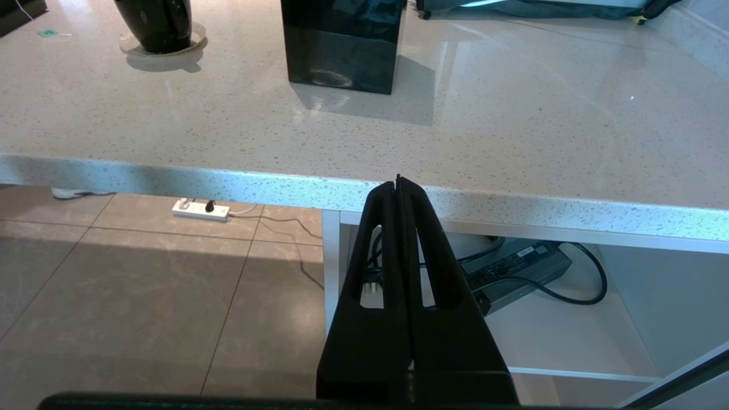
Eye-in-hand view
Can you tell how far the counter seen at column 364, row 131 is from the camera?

It's 36.2 cm away.

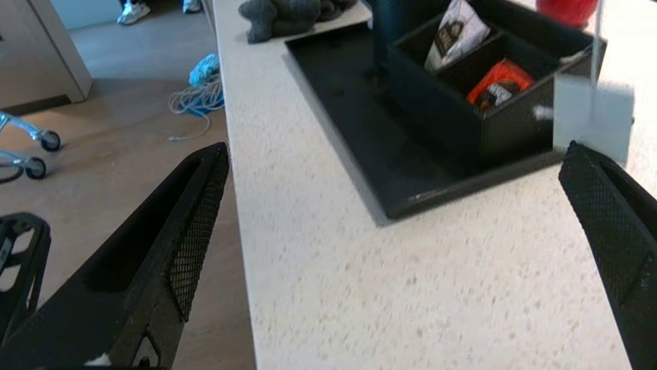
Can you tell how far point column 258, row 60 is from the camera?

It's 65.0 cm away.

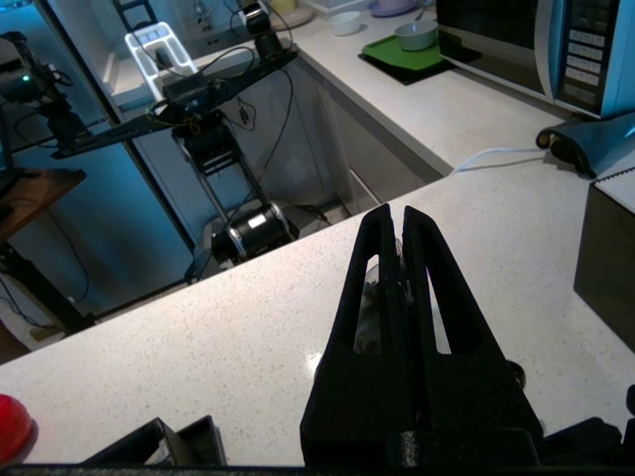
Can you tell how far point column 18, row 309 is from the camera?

It's 159.2 cm away.

